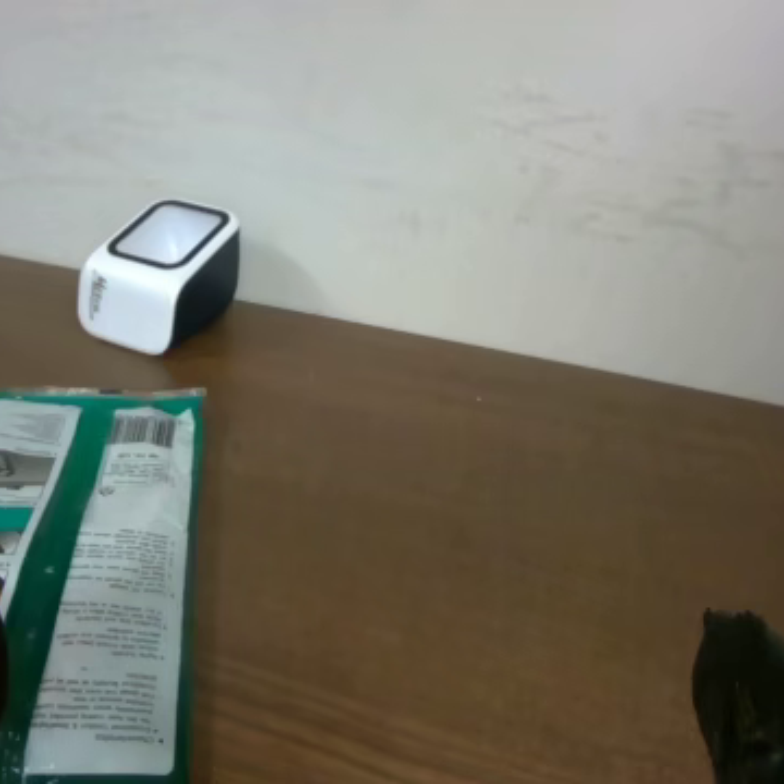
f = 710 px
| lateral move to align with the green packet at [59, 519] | 13.2 centimetres left |
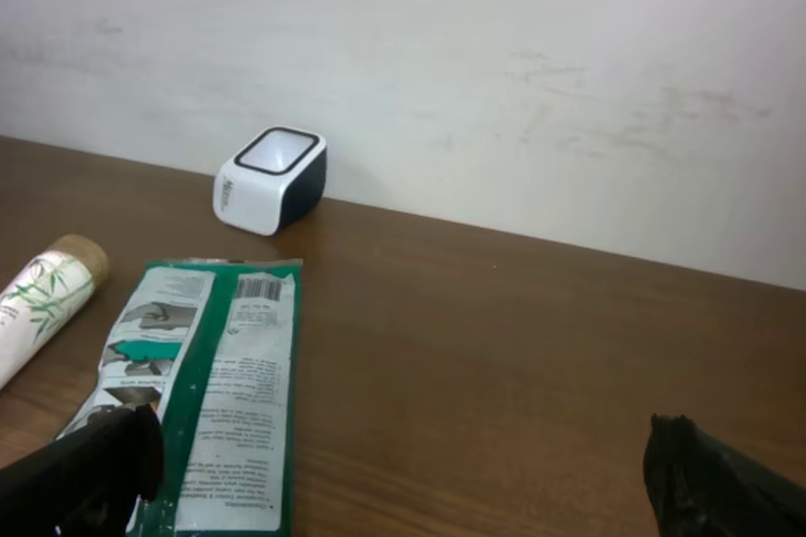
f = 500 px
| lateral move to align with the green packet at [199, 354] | 13.0 centimetres left |
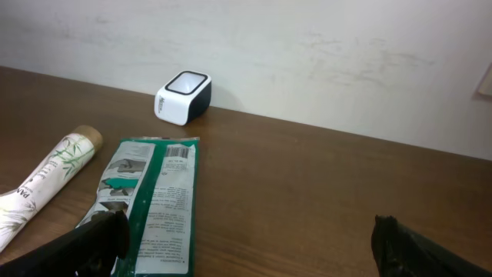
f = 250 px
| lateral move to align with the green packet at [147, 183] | 13.2 centimetres left |
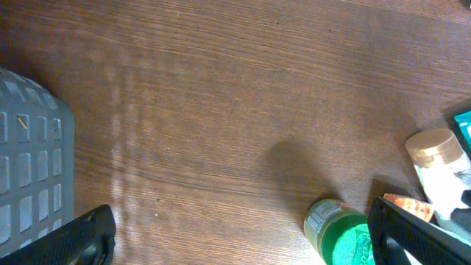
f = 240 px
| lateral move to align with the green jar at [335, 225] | 10.0 centimetres right |
